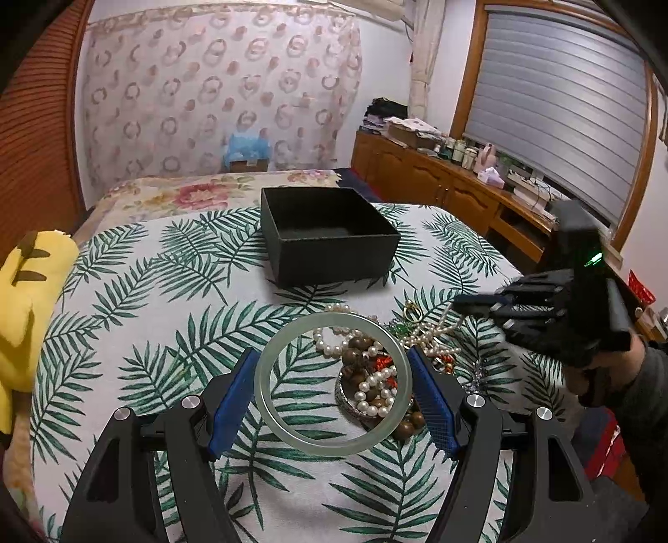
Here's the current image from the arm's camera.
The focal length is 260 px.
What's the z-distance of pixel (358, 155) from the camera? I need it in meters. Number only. 2.14
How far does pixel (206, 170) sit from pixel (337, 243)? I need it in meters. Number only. 2.03
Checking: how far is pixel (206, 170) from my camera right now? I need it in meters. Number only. 1.75
